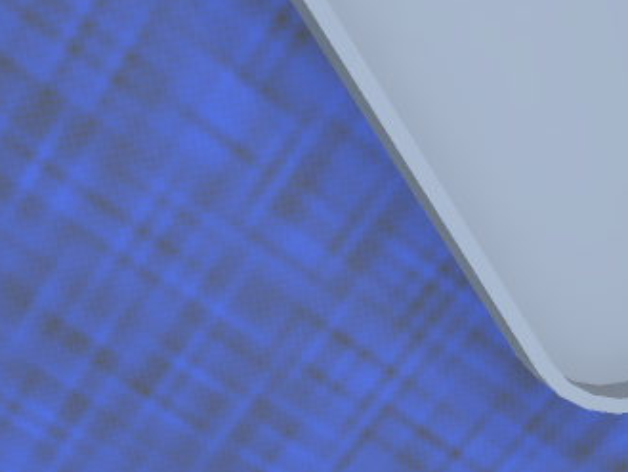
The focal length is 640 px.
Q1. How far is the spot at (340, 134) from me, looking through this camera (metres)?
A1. Roughly 0.141 m from the viewpoint.

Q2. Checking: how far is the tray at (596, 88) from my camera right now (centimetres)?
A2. It's roughly 14.4 cm from the lens.

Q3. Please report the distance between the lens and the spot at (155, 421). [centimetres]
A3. The depth is 14.6 cm.

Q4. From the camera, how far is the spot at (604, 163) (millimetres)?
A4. It's about 146 mm away.

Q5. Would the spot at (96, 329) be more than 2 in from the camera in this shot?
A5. yes

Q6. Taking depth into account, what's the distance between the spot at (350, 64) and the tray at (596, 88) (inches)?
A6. I get 2.1 in.

